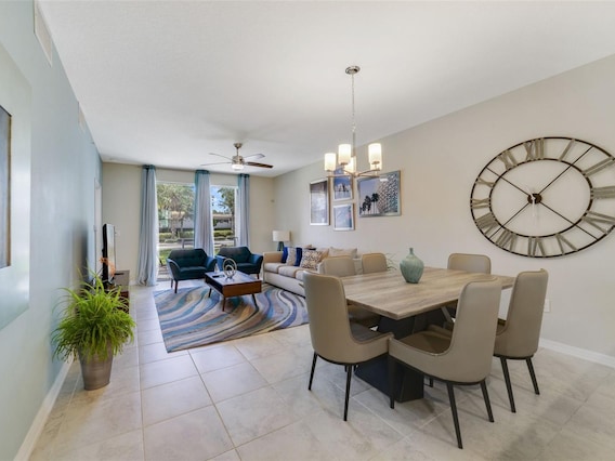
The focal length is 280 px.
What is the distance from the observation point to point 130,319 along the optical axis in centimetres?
217

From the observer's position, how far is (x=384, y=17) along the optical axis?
6.60 ft

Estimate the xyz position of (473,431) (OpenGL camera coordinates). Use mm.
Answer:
(1034, -1257, -1780)

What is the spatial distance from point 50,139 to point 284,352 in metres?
2.73

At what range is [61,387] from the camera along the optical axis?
2.12m

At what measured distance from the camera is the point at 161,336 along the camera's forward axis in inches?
126

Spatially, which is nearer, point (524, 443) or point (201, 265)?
point (524, 443)

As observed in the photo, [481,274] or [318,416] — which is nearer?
[318,416]

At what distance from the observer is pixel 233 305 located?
14.5 feet

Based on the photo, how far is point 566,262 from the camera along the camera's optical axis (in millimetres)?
2897

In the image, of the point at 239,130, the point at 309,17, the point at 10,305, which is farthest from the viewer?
the point at 239,130

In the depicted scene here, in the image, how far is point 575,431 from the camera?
5.94ft

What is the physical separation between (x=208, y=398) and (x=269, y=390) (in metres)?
0.46

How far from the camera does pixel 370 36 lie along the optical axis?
7.19 ft

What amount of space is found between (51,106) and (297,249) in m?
4.61

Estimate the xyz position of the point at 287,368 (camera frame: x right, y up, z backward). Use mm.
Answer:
(-191, -1268, -2521)

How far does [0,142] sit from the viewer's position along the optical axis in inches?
45.3

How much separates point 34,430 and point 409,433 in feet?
7.51

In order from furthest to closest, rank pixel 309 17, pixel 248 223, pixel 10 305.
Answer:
pixel 248 223 → pixel 309 17 → pixel 10 305

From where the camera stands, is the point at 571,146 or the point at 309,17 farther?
the point at 571,146

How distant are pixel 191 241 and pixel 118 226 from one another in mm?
1628

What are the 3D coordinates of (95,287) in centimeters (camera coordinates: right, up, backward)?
(-199, -53, -247)

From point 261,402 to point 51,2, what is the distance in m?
3.10
